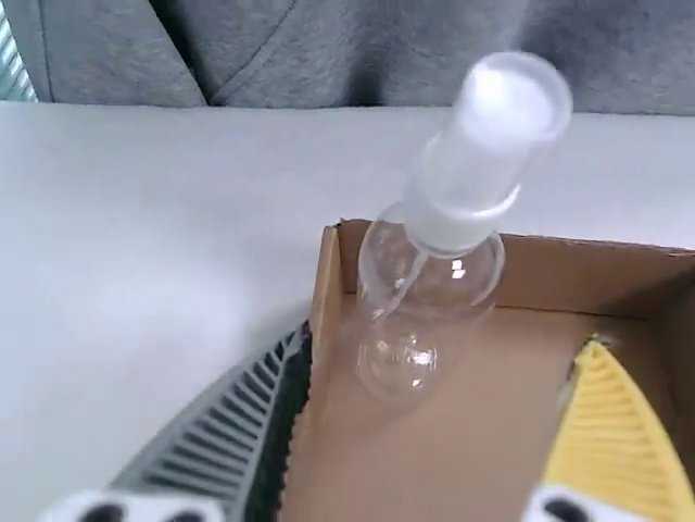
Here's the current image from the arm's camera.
[request] Which one is deeper in the image, the spot at column 232, row 268 or the spot at column 554, row 504?
(A) the spot at column 232, row 268 (B) the spot at column 554, row 504
[reply] (A) the spot at column 232, row 268
[request] So how far away from us is the spot at column 386, row 492 in this picture?
(A) 18.6 centimeters (B) 45.0 centimeters (C) 29.0 centimeters
[reply] (A) 18.6 centimeters
[request] Given 22 centimeters, is the spot at column 605, row 452 nearer the camera than that?
(A) Yes (B) No
[reply] (A) Yes
[request] Say the depth of the spot at column 442, row 506.
(A) 18.4 centimeters (B) 12.1 centimeters
[reply] (A) 18.4 centimeters
